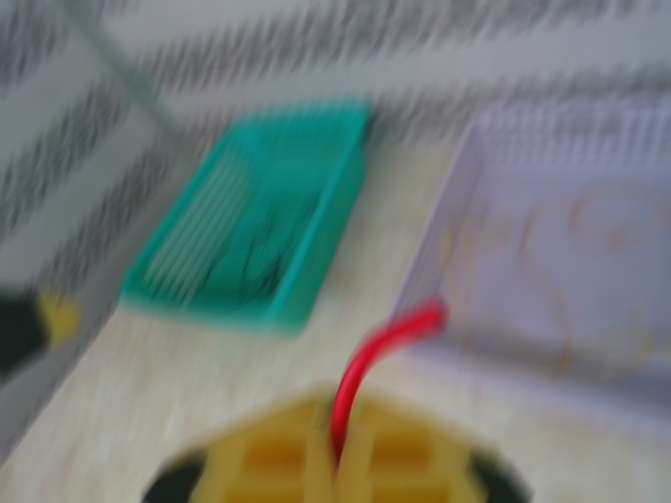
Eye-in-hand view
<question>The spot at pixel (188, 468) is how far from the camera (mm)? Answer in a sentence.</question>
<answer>It's roughly 61 mm from the lens.</answer>
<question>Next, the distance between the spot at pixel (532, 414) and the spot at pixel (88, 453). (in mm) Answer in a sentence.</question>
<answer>It's about 524 mm.</answer>
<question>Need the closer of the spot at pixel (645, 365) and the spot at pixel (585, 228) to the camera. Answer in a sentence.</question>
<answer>It's the spot at pixel (645, 365).</answer>
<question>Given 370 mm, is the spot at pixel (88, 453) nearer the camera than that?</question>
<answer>Nope</answer>
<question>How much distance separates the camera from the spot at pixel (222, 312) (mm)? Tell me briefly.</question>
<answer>About 432 mm.</answer>
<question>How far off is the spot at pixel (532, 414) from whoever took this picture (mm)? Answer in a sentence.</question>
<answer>The spot at pixel (532, 414) sits about 362 mm away.</answer>
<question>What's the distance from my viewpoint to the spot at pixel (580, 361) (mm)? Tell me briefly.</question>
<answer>Maybe 373 mm.</answer>
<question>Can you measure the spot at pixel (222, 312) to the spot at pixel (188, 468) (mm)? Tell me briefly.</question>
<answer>About 384 mm apart.</answer>
